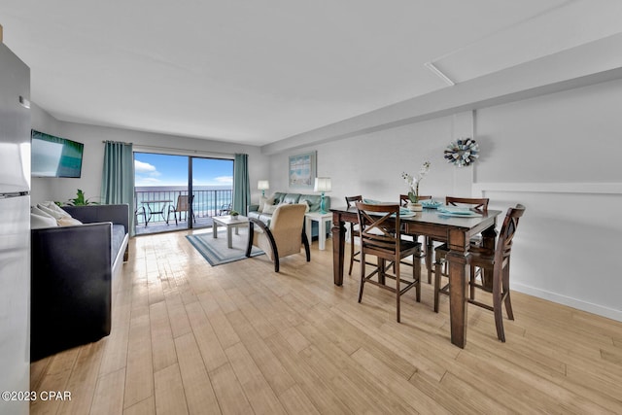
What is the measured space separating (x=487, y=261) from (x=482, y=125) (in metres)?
1.74

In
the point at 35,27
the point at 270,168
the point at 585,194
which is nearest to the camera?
the point at 35,27

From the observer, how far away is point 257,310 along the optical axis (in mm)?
2109

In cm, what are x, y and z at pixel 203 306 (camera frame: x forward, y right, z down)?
(218, -101, 93)

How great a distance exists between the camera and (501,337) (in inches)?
66.4

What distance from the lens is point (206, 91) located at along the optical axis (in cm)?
286

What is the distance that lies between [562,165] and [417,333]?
6.99ft

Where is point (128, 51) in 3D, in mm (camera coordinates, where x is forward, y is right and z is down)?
(2002, -1574, -1351)

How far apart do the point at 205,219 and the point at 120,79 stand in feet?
17.3

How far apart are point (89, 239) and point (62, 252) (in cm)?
16

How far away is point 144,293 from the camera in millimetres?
2412

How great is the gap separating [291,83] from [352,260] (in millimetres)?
2171

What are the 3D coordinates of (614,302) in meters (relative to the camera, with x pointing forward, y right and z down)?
(1.99, 2.61, 0.82)

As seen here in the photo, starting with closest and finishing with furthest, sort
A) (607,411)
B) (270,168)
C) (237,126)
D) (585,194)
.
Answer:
(607,411)
(585,194)
(237,126)
(270,168)

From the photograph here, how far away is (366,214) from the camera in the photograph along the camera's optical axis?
2.11m

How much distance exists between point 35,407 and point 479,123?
4230mm

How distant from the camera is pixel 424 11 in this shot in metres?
1.54

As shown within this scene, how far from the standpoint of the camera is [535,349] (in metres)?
1.61

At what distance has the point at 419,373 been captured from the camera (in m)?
1.41

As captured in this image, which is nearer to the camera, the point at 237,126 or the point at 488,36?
the point at 488,36

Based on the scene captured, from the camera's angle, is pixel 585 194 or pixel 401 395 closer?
pixel 401 395

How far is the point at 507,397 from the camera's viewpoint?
1258 mm

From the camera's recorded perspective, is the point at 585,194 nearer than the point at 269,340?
No
